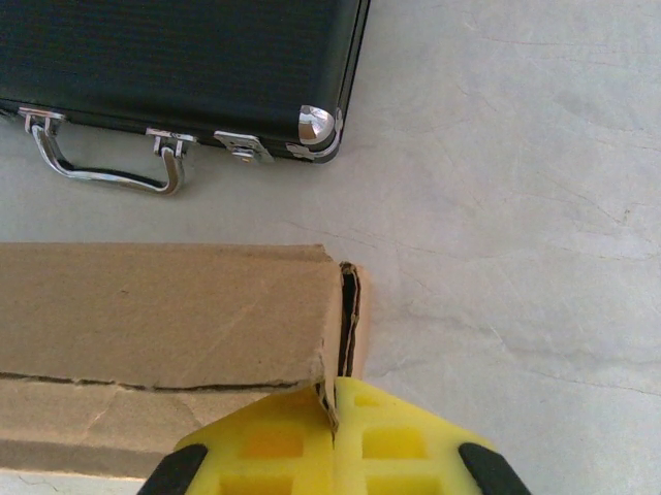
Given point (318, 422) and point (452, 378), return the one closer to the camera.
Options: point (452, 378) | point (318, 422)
point (318, 422)
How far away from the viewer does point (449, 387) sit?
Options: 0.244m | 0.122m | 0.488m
0.244m
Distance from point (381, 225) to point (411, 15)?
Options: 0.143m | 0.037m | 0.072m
0.143m
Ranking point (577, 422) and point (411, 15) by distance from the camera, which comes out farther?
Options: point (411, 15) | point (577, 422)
point (411, 15)
